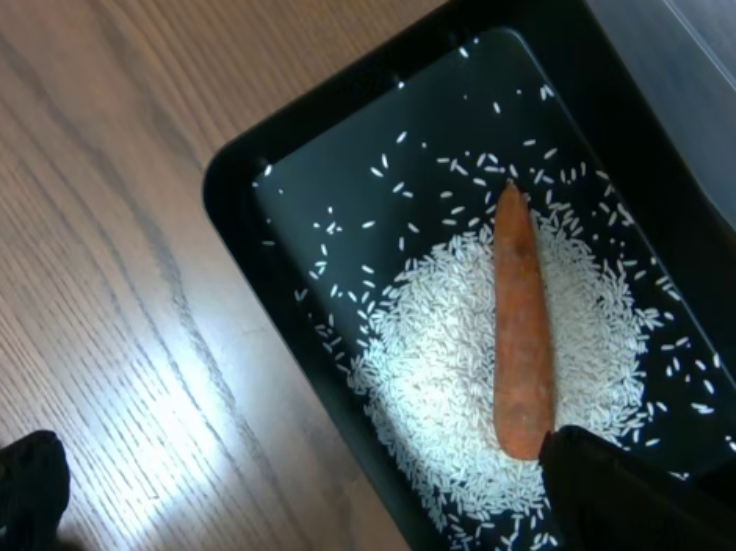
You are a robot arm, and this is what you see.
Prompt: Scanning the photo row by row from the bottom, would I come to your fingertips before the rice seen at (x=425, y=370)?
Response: yes

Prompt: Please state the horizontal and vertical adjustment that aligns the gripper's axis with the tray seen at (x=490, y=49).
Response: right by 3.7 in, up by 2.5 in

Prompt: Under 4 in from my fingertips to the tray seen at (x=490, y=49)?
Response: no

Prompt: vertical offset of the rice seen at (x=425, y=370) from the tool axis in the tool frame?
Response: down by 3.3 in

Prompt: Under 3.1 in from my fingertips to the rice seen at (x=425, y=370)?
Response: no

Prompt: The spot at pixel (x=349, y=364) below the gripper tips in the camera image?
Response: no

